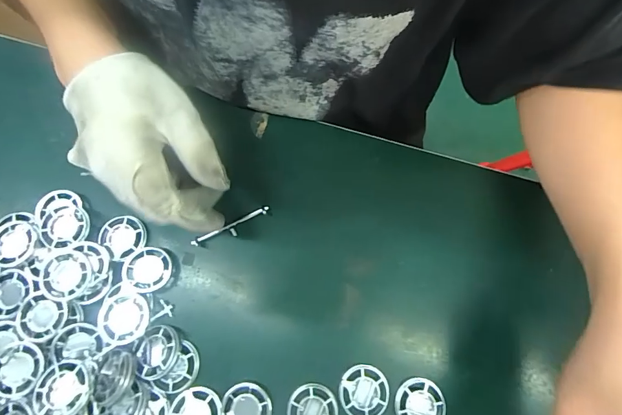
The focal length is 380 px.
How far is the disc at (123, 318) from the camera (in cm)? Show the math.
Endpoints: (123, 292), (123, 345)
Physical size ≈ 4.3 cm
Size in pixels = 345 − 292 = 53 px
Depth = focal length × physical size / size in pixels = 380 × 4.3 / 53 = 30.8 cm
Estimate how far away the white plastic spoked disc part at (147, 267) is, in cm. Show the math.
Endpoints: (121, 270), (173, 270)
Physical size ≈ 4.4 cm
Size in pixels = 173 − 121 = 52 px
Depth = focal length × physical size / size in pixels = 380 × 4.4 / 52 = 32.2 cm
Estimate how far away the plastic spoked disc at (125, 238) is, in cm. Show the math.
Endpoints: (100, 244), (140, 220)
Physical size ≈ 4.1 cm
Size in pixels = √((140 − 100)² + (244 − 220)²) = 47 px
Depth = focal length × physical size / size in pixels = 380 × 4.1 / 47 = 33.1 cm
